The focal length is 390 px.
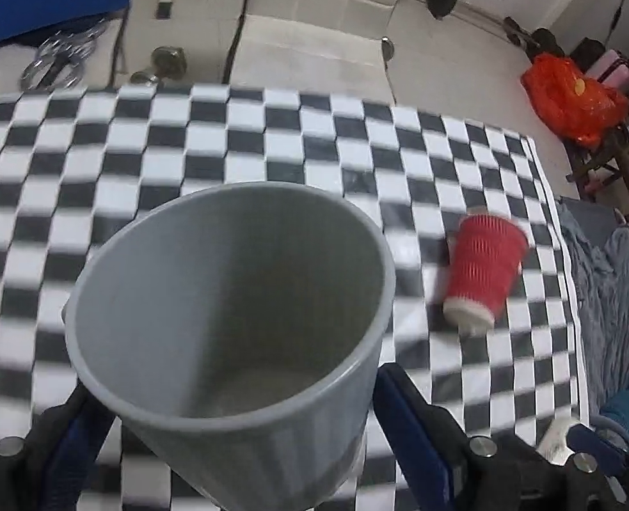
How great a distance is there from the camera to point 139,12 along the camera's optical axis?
1.40m

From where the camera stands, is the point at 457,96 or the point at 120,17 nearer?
the point at 120,17

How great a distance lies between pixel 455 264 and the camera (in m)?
0.41

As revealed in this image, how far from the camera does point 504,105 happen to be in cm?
189.8

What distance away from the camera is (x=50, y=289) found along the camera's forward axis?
30.8 centimetres

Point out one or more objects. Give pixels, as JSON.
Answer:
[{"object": "grey cup", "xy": [236, 338]}]

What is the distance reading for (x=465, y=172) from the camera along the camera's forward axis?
51.8cm

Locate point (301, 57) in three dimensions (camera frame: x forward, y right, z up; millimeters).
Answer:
(936, -18, 516)

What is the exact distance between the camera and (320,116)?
471mm

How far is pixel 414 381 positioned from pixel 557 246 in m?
0.35

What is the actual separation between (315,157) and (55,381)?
362 mm

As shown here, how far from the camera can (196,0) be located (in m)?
1.52

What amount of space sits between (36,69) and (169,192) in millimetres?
711

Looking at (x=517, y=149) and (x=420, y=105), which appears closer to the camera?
(x=517, y=149)

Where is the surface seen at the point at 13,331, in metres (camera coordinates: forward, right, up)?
(0.282, -0.276, -0.072)

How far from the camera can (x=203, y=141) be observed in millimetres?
410

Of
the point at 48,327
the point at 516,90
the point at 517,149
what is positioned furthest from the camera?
the point at 516,90

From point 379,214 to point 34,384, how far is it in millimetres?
401
